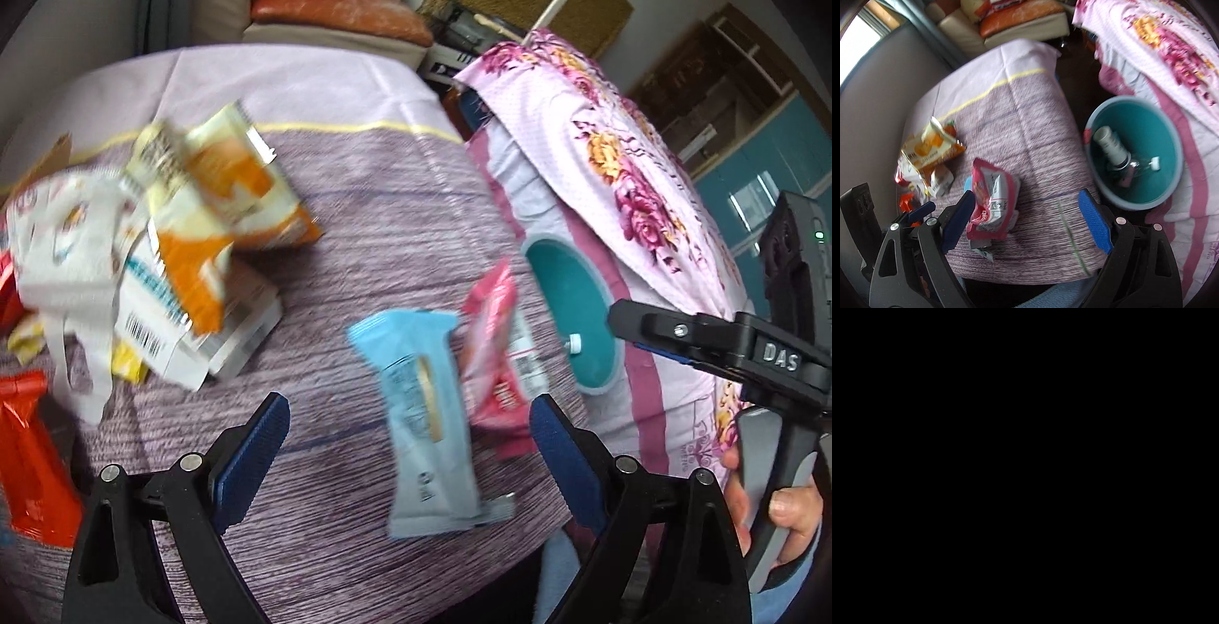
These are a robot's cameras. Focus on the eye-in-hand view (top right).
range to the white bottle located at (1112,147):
287 millimeters.
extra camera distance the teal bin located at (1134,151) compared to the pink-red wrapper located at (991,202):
176 millimeters.
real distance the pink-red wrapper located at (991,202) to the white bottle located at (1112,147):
271 millimeters.
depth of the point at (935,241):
53 millimeters.
